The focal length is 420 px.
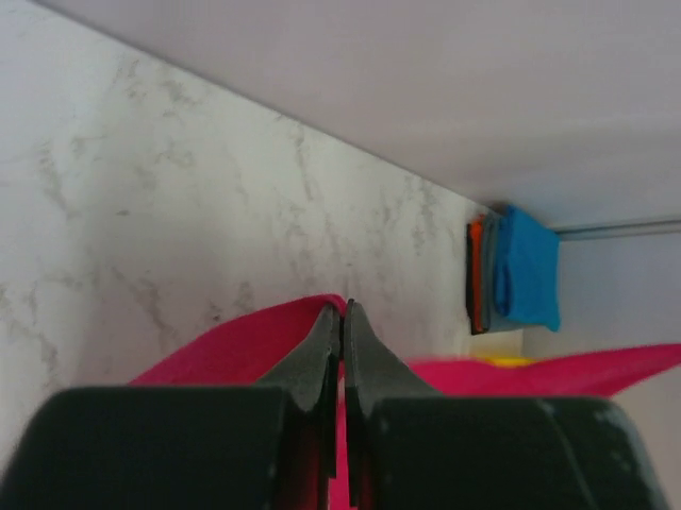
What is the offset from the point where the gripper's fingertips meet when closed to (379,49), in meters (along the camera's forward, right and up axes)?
(0.250, 0.033, 0.219)

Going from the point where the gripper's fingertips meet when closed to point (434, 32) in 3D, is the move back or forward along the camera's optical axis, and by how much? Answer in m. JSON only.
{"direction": "forward", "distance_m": 0.220}

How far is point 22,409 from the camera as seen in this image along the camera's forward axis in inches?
13.87

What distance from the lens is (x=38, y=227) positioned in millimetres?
366

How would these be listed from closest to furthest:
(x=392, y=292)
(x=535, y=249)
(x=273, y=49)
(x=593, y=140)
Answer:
(x=273, y=49) → (x=593, y=140) → (x=392, y=292) → (x=535, y=249)

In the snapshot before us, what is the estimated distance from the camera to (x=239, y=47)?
1.363ft

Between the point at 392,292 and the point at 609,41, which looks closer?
the point at 609,41

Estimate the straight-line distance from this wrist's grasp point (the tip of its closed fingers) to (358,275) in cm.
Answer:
46.1

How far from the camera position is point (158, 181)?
0.434 meters

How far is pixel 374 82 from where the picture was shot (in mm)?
454

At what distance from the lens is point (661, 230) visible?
2.640ft

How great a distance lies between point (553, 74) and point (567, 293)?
25.09 inches

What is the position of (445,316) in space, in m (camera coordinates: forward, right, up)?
(0.739, 0.175, -0.105)

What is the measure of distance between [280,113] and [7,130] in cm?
28.5

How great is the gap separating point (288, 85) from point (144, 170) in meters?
0.186

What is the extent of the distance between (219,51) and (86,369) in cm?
33.8

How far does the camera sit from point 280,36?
395 millimetres

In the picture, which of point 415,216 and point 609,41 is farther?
point 415,216

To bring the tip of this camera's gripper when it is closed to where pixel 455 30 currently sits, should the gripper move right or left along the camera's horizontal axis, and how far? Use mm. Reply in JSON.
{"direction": "right", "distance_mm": 98}

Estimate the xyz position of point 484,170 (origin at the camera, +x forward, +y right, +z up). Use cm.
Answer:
(66.3, 22.0, 13.8)

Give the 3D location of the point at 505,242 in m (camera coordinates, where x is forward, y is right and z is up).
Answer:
(0.769, 0.295, 0.026)

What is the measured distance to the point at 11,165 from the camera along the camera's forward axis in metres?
0.356

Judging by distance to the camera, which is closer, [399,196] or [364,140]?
[364,140]

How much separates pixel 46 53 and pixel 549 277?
0.875 metres

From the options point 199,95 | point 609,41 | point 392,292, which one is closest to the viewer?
point 609,41

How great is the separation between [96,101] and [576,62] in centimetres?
46.1

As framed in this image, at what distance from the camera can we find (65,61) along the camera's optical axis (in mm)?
385
